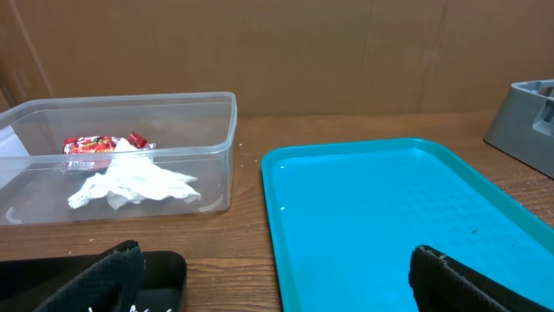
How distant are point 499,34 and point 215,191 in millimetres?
637

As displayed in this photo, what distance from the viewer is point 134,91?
0.583 m

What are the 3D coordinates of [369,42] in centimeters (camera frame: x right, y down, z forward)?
(18.0, -22.7, 55.6)

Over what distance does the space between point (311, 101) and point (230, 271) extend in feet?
1.391

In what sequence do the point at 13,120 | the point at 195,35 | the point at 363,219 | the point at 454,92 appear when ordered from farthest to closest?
1. the point at 454,92
2. the point at 195,35
3. the point at 13,120
4. the point at 363,219

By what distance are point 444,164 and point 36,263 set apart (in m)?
0.515

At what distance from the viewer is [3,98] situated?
0.575 meters

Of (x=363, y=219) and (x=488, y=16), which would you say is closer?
(x=363, y=219)

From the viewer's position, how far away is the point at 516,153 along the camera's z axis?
0.462 m

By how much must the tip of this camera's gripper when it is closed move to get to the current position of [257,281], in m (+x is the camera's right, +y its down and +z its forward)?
(-0.020, 0.087, 0.177)

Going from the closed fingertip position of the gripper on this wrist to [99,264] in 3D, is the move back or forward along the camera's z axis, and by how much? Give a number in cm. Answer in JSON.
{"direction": "back", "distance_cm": 2.2}

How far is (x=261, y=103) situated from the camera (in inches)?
23.97

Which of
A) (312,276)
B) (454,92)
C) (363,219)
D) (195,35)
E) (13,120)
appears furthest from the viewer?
(454,92)

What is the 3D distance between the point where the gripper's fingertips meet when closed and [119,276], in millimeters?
48

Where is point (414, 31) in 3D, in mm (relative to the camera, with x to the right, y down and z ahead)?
(267, -247, 550)

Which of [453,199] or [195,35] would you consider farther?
[195,35]

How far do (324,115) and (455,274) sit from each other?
1.850 feet

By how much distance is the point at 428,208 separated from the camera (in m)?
0.355

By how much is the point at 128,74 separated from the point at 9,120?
0.740 feet

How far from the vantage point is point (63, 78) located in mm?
563

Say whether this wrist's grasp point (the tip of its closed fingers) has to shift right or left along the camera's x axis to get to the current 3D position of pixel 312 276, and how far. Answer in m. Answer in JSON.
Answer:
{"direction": "right", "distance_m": 0.034}

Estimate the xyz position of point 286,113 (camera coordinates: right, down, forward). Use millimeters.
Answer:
(18, -95, 625)

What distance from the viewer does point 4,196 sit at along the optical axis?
306mm

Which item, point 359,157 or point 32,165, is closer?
point 32,165

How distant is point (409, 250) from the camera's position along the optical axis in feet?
0.984

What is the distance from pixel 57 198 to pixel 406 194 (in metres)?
0.429

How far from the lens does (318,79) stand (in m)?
0.588
